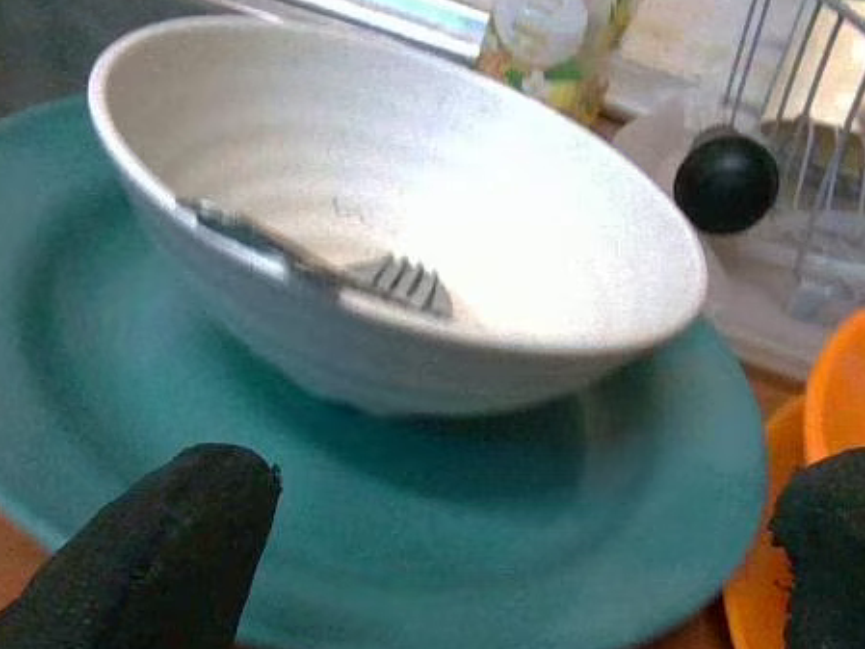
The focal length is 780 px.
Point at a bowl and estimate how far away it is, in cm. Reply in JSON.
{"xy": [363, 145], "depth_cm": 26.2}
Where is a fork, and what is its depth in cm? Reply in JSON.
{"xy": [397, 280], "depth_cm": 25.3}
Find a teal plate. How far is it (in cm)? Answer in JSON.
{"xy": [538, 540], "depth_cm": 19.0}
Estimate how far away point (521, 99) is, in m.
0.26
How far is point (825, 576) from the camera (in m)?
0.09
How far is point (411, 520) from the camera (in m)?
0.19
